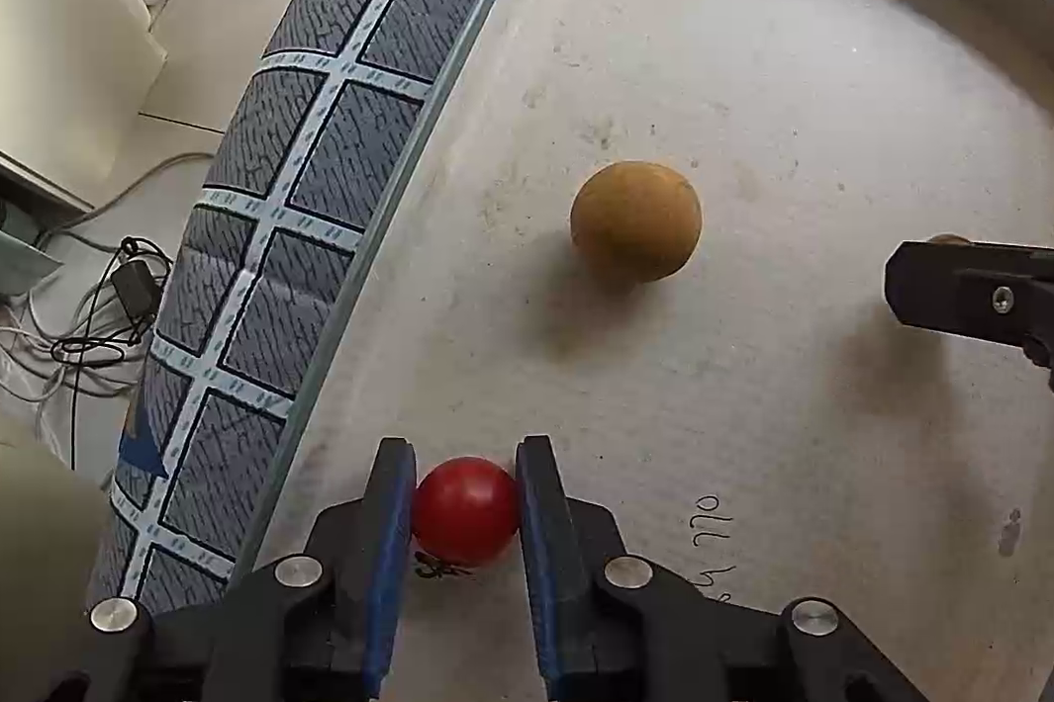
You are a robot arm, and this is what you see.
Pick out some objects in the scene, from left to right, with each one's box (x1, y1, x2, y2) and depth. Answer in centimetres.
black power adapter: [110, 258, 163, 329]; 71.3 cm
brown ball: [570, 161, 702, 282]; 11.6 cm

